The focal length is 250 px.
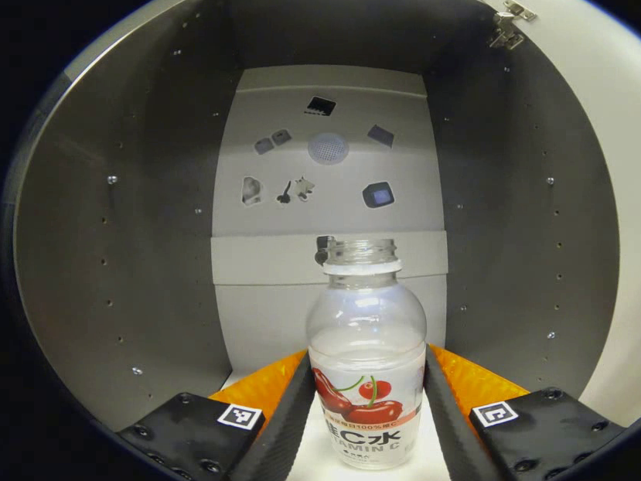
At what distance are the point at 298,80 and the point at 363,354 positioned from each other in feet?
1.615

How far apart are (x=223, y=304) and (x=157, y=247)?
164mm

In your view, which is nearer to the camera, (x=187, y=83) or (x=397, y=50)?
(x=187, y=83)

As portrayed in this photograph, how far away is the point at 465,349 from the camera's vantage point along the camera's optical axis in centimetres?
27.4

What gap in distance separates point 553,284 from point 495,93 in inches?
9.82

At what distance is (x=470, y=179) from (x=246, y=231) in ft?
1.053

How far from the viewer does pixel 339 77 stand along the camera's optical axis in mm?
379

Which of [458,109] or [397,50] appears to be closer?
[458,109]

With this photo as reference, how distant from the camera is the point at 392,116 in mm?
369

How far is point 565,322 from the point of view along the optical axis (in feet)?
0.389

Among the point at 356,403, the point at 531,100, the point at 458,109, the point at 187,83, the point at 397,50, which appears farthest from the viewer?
the point at 397,50

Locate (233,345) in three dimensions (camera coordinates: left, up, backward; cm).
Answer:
(14.2, -18.2, -33.9)

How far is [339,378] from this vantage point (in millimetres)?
97

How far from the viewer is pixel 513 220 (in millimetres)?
196

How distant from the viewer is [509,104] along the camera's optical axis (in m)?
0.167

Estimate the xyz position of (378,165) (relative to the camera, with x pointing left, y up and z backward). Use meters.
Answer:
(-0.087, 0.132, -0.360)

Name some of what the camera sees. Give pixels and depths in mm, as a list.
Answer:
- bottle [366,366]: 93 mm

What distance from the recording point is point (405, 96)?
14.65 inches
